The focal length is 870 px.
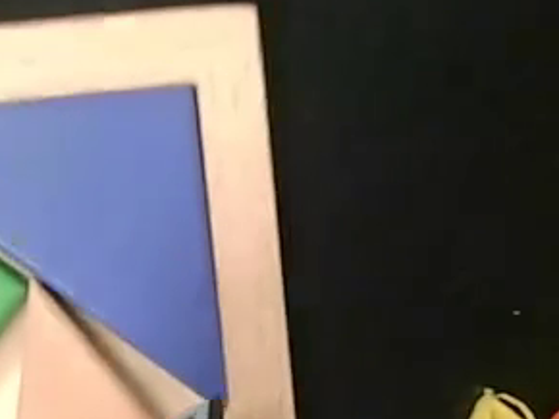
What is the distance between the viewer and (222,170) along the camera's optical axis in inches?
5.23

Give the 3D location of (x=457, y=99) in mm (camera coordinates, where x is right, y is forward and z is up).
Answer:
(28, 141, 17)

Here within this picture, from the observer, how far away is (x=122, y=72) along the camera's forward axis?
0.129 meters

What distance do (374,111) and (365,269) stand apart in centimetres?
2.5

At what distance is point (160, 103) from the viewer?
132mm

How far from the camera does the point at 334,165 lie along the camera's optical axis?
5.44 inches

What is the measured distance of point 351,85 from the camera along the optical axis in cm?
13.8

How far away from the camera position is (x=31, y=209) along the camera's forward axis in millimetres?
129

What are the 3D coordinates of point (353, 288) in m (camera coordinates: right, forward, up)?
(0.012, 0.140, -0.013)

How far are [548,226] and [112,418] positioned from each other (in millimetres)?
76

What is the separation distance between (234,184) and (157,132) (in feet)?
0.045

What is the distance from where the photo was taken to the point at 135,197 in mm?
132

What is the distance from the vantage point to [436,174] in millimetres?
141

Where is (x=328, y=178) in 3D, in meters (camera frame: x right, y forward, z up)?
(0.008, 0.138, 0.005)

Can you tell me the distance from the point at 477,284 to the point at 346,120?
0.113 feet

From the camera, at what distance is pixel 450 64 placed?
0.140 meters

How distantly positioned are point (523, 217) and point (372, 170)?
26 millimetres

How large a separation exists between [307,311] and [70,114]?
47 millimetres
